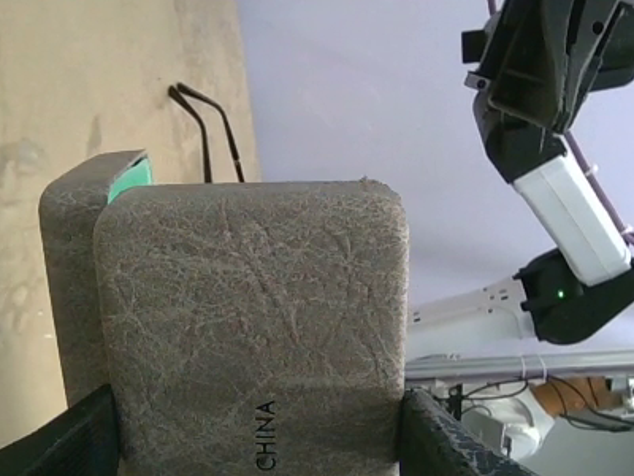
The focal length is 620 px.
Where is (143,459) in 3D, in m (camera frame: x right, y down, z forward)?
(-0.039, 0.049, 0.132)

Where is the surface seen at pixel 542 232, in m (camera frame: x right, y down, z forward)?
(0.369, -0.007, 1.021)

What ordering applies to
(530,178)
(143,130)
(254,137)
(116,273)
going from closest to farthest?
(116,273) < (143,130) < (530,178) < (254,137)

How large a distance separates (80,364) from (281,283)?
2.15 inches

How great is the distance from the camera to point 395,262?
5.02 inches

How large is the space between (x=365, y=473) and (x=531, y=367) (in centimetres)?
106.8

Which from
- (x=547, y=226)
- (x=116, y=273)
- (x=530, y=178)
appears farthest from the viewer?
(x=547, y=226)

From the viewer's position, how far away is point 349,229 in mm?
125

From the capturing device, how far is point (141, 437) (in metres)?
0.131

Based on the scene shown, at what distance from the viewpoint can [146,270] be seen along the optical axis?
4.90 inches

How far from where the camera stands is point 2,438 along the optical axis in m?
0.238

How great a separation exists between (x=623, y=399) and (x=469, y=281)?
376 millimetres

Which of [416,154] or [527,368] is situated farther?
[527,368]

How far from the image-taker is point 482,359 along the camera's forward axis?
1.137 metres

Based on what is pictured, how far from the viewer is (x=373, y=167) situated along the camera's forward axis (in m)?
0.986

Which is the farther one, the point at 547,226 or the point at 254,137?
the point at 254,137

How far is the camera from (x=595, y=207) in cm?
58.6

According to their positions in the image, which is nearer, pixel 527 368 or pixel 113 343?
pixel 113 343

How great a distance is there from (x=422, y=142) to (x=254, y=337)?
0.872 meters

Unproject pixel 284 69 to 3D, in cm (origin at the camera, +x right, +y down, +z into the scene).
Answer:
(-4.8, -24.4, 92.4)

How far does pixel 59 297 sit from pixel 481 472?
0.100 m

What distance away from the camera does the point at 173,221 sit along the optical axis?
124mm
